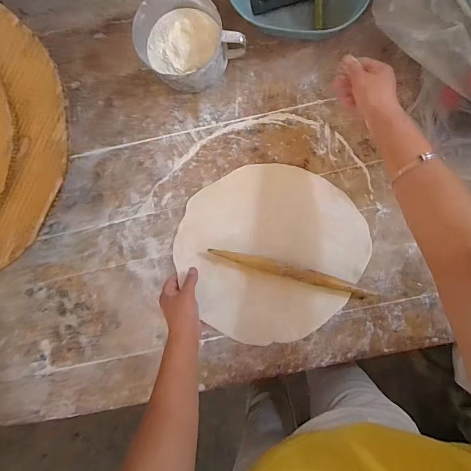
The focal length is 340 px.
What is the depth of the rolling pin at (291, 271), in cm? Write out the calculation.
Edge pixels: (207, 250), (377, 294)
Actual size ≈ 31.7 cm
Size in the image = √((377 - 207)² + (294 - 250)²) = 176 px
Depth = focal length · actual size / size in the image = 340 · 31.7 / 176 = 61.2 cm
